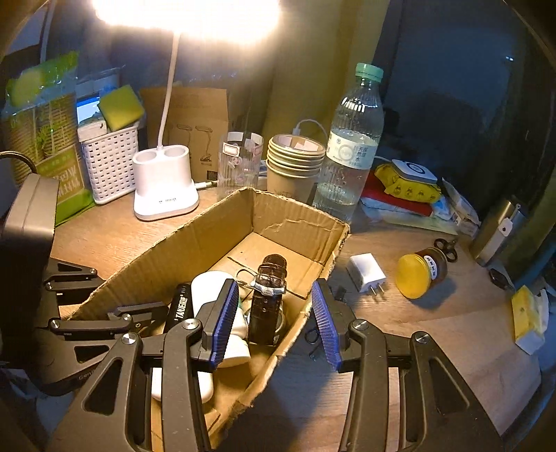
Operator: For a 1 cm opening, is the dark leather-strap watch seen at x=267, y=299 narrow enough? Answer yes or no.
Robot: No
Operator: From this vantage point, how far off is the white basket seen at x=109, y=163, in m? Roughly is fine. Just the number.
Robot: 0.25
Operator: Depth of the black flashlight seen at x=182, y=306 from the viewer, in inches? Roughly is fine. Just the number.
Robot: 6
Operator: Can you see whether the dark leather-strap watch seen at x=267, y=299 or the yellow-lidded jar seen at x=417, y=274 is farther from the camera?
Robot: yellow-lidded jar
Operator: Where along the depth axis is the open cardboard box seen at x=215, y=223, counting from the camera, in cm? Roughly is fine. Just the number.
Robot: 22
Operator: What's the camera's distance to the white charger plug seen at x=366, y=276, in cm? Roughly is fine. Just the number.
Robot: 22
